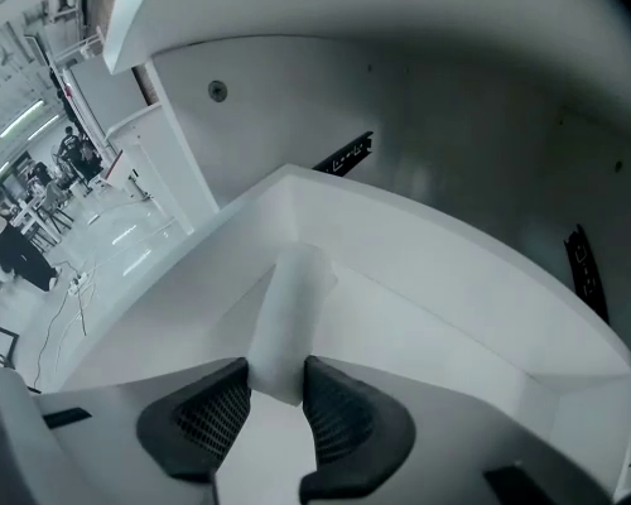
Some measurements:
Between the point at column 196, row 216 and the point at column 106, row 291, the one that comes first in depth is the point at column 196, row 216.
Measured from the camera, the point at column 128, row 251 is 97.2cm away.
The distance between the lens and the point at column 117, row 237 is 107.4cm.
